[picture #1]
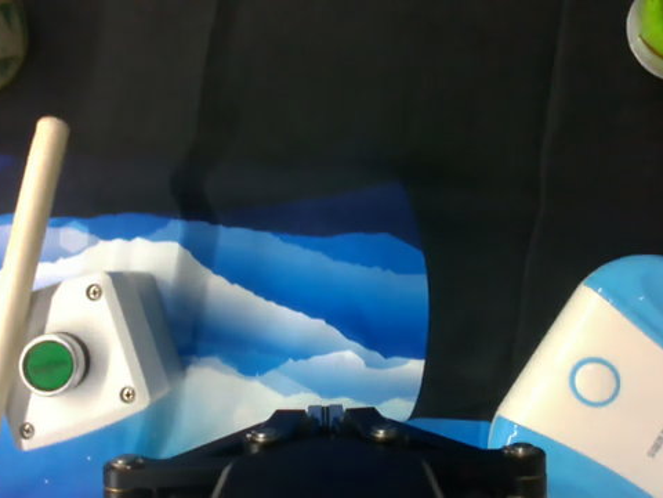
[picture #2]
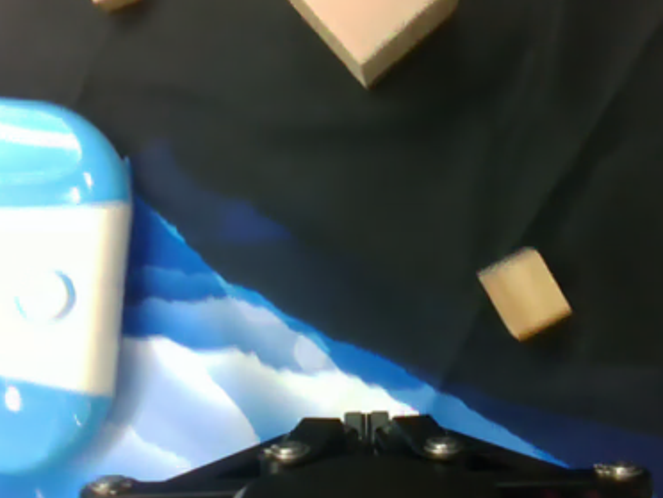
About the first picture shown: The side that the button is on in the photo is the right.
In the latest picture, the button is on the left.
